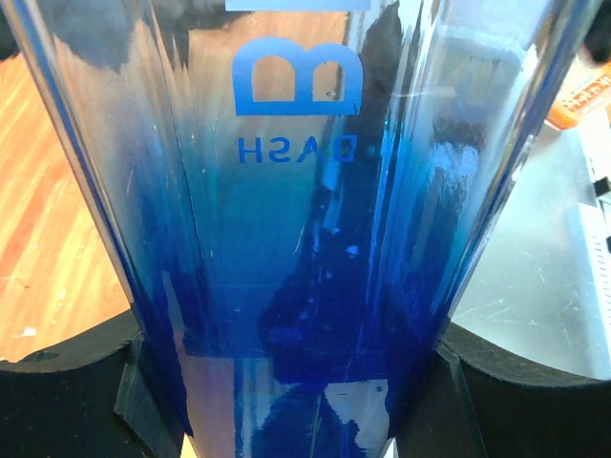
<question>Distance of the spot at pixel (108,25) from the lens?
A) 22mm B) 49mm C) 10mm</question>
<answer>B)</answer>
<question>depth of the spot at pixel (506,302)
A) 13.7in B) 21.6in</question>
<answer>B)</answer>
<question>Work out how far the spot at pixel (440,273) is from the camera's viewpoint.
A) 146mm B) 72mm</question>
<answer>B)</answer>
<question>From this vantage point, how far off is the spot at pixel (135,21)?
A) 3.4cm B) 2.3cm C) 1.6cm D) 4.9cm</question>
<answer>D)</answer>
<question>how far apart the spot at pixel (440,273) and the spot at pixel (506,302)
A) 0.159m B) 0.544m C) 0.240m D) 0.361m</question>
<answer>B)</answer>
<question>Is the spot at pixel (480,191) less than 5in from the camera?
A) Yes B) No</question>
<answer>A)</answer>
